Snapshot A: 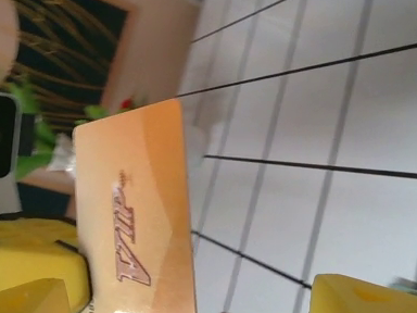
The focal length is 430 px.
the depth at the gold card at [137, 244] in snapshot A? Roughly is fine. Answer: 124 millimetres
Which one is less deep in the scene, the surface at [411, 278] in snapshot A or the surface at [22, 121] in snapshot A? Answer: The surface at [22, 121] in snapshot A
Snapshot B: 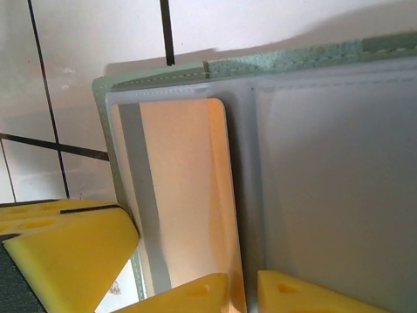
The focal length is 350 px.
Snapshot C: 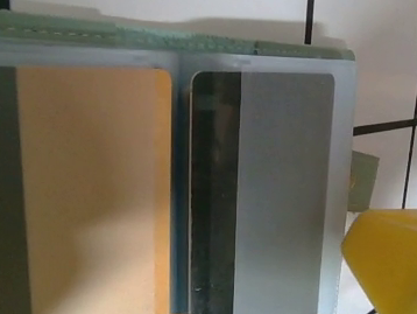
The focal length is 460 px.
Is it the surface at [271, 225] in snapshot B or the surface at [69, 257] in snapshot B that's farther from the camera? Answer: The surface at [69, 257] in snapshot B
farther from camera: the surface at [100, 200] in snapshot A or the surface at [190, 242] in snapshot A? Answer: The surface at [100, 200] in snapshot A
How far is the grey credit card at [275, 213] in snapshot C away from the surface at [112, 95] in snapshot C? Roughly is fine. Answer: 61 millimetres
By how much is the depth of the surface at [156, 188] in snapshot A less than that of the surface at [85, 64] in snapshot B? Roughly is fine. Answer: 25 millimetres
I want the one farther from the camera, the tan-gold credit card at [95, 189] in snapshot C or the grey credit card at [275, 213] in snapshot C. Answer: The grey credit card
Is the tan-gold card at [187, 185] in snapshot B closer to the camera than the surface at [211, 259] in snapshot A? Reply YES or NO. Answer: YES
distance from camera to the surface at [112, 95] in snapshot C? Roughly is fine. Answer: 99 millimetres
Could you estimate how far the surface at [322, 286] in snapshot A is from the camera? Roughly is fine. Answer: 88 millimetres
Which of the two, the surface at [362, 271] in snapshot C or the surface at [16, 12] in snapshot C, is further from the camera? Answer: The surface at [362, 271] in snapshot C
